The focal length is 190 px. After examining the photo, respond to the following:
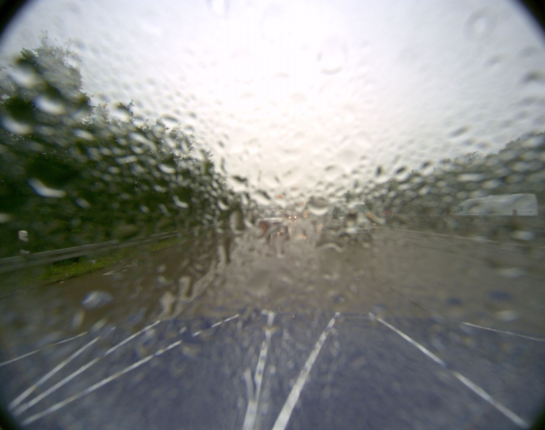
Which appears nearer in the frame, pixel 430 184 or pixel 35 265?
pixel 35 265

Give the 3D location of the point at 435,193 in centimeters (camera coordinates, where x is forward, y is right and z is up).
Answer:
(4594, 3899, 576)

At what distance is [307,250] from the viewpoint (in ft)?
28.0

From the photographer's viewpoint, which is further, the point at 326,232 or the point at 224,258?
the point at 326,232

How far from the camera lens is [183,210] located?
20.5 m

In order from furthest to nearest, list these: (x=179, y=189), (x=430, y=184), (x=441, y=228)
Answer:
1. (x=430, y=184)
2. (x=179, y=189)
3. (x=441, y=228)

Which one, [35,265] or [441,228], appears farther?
[441,228]

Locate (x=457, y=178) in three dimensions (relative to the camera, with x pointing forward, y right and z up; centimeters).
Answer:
(3945, 3791, 791)

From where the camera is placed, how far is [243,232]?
17.7m

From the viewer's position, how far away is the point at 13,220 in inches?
282

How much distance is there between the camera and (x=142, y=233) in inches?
532

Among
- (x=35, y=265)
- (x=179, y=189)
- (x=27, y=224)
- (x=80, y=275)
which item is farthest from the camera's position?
(x=179, y=189)

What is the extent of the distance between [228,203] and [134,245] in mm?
32345

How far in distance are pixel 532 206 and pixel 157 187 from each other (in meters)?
29.6

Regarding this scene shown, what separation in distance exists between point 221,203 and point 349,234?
82.8ft

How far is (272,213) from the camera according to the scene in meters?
16.5

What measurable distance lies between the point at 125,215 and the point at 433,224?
20965 millimetres

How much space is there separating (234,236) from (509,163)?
148ft

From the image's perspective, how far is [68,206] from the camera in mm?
9834

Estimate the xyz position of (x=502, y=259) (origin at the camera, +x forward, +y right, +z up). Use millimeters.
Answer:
(6280, 7507, -1392)

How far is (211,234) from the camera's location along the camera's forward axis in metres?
16.2

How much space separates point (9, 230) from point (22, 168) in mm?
2561

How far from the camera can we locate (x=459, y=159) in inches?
1896
